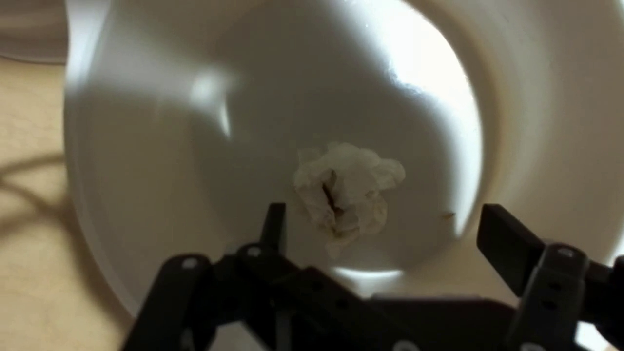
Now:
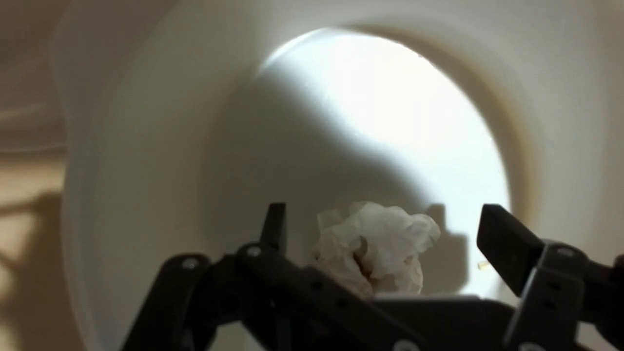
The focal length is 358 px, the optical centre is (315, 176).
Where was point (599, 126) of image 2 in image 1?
[565, 86]
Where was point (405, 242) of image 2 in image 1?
[370, 178]
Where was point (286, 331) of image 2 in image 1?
on the gripper
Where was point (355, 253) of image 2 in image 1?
[324, 184]
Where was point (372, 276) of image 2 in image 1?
[336, 204]
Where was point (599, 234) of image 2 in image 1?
[552, 190]
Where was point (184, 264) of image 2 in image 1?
on the gripper
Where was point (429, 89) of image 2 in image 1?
[417, 40]
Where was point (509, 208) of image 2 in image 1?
[480, 164]
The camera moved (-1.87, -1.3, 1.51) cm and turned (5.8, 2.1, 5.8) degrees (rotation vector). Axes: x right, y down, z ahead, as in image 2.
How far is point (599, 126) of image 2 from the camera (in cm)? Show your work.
In image 1: (565, 86)
Lens distortion: small
Without the rotation = (565, 86) rotated by (-5.8, -2.1, -5.8) degrees = (533, 102)
Disparity in x = 533 - 599 = -66 px
Pixels from centre = 533 - 315 = 218 px
Depth = (focal length * move right - pixels from centre * move ahead) / disparity = (358 * (-1.87) - 218 * 1.51) / (-66) = (-669.46 - 329.18) / (-66) = -998.64 / (-66) = 15.1 cm
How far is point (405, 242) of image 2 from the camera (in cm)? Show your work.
In image 1: (370, 178)
Lens distortion: small
Without the rotation = (370, 178) rotated by (-5.8, -2.1, -5.8) degrees = (359, 209)
Disparity in x = 359 - 405 = -46 px
Pixels from centre = 359 - 315 = 44 px
Depth = (focal length * move right - pixels from centre * move ahead) / disparity = (358 * (-1.87) - 44 * 1.51) / (-46) = (-669.46 - 66.44) / (-46) = -735.9 / (-46) = 16.0 cm
